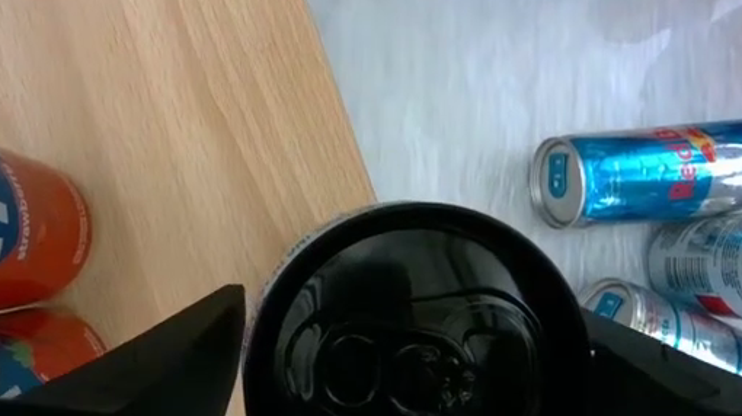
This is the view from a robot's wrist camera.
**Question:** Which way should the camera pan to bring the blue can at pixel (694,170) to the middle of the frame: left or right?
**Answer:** right

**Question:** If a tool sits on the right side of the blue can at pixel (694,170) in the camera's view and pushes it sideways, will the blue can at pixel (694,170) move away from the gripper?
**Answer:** no

